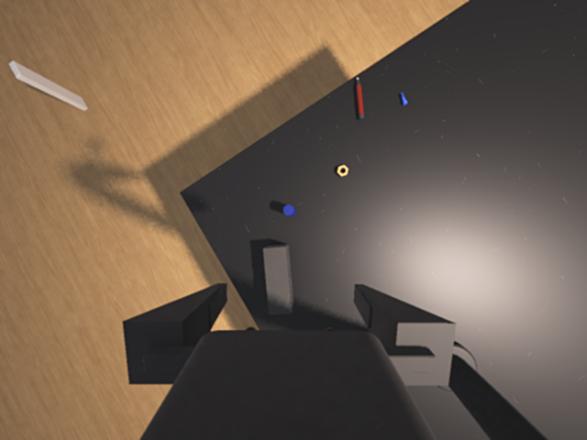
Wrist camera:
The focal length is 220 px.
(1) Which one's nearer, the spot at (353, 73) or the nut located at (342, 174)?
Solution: the nut located at (342, 174)
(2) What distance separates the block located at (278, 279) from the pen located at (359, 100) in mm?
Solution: 394 millimeters
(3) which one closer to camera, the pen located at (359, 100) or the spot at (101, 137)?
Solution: the pen located at (359, 100)
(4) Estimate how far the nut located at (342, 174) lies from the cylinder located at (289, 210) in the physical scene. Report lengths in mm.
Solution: 134 millimeters
